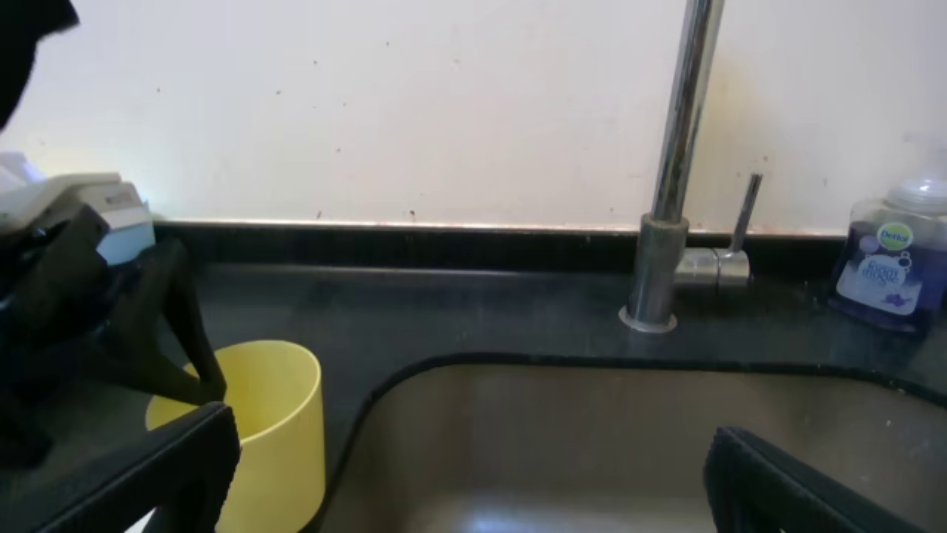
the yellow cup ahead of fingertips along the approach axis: 15 cm
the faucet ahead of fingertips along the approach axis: 31 cm
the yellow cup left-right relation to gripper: left
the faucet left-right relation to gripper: right
